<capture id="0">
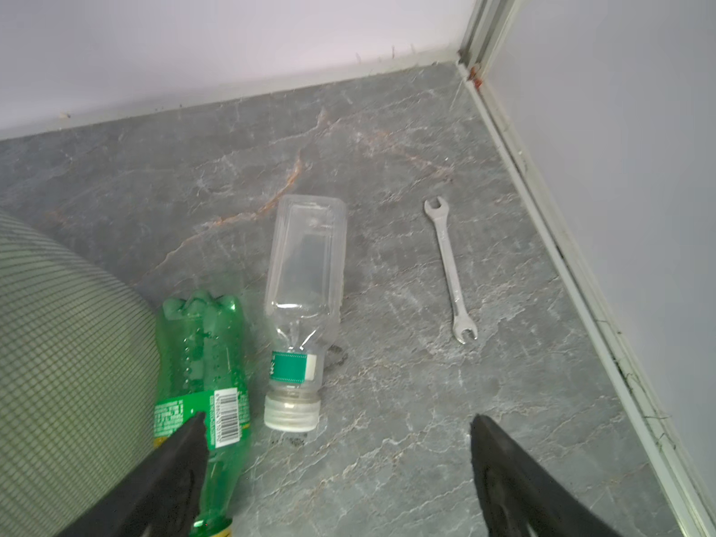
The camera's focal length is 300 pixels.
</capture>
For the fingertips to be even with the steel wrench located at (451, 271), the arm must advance 19 cm.
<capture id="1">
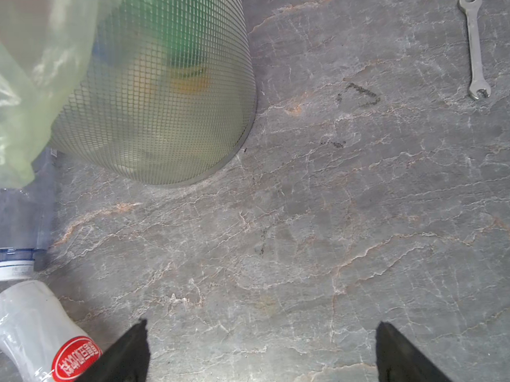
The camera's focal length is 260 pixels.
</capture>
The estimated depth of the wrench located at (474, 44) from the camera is 31 cm.
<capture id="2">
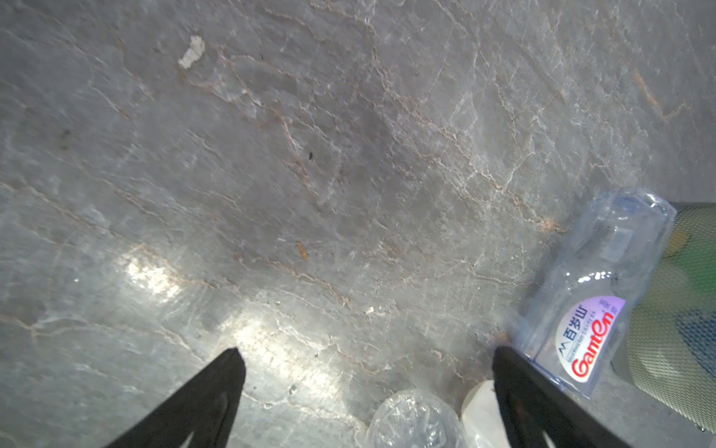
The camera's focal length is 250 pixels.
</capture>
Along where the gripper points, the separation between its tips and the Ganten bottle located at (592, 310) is 7 cm.
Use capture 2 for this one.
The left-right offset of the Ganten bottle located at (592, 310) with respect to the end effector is 17 cm right.
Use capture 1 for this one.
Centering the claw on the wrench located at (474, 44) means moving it 25 cm right and 9 cm up.
